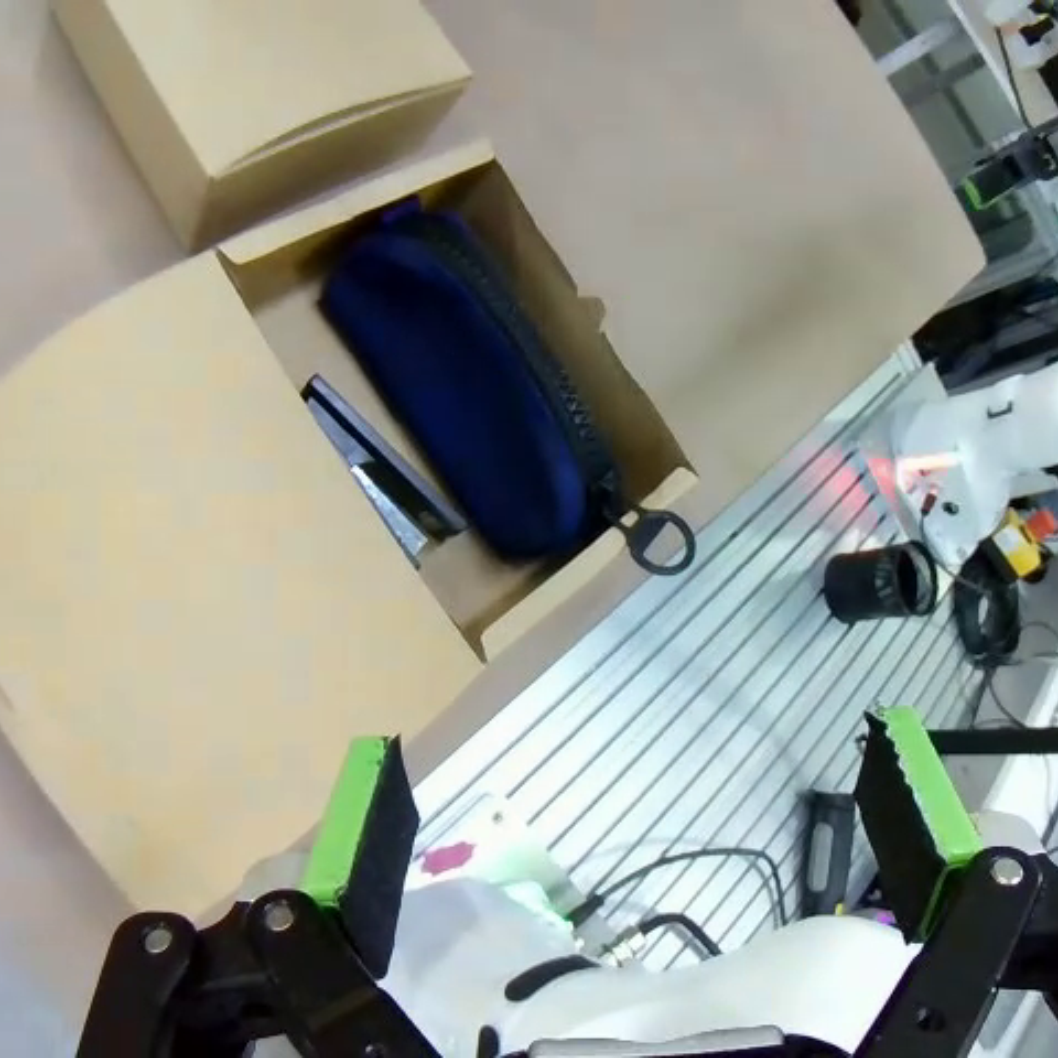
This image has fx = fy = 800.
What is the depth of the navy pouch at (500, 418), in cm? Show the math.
True span ≈ 21.5 cm
Opposite edges: (365, 234), (590, 539)
Apparent span = √((590 − 365)² + (539 − 234)²) = 379 px
Distance = focal length × true span / apparent span = 800 × 21.5 / 379 = 45.4 cm
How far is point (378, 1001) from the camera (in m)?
0.075
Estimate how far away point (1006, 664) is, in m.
1.042
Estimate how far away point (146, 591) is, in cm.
30.3
